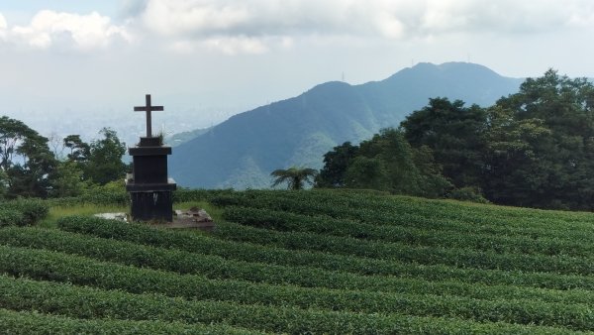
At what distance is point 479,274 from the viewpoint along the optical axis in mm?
11750

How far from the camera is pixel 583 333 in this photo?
800cm

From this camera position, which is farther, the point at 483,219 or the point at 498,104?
the point at 498,104

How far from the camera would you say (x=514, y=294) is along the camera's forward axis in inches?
398

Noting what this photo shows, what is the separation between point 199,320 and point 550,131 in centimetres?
3559

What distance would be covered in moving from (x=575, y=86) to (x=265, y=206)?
3541 centimetres

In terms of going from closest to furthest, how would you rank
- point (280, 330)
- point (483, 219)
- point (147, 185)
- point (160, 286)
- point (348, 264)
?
point (280, 330) → point (160, 286) → point (348, 264) → point (147, 185) → point (483, 219)

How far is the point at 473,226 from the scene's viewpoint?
16656 mm

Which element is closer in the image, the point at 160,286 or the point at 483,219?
the point at 160,286

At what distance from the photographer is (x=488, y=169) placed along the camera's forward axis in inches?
1586

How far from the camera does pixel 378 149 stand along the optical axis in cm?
3491

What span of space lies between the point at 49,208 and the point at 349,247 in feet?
34.6

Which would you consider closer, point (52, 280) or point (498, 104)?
point (52, 280)

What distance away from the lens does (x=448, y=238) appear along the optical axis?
14875 millimetres

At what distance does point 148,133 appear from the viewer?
15.5 meters

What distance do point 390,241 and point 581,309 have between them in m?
6.38

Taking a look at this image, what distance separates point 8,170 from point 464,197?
3645 centimetres

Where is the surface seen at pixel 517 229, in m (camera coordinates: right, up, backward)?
(7.48, -2.10, -16.41)

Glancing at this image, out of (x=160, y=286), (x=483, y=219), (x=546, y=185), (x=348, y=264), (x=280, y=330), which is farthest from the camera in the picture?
(x=546, y=185)

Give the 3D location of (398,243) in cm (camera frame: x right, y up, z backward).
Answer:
(306, -228, -1455)

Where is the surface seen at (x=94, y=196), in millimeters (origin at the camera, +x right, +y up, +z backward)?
(-7963, -1149, -19000)

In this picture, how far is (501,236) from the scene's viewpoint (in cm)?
1542

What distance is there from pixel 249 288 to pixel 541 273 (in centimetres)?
740
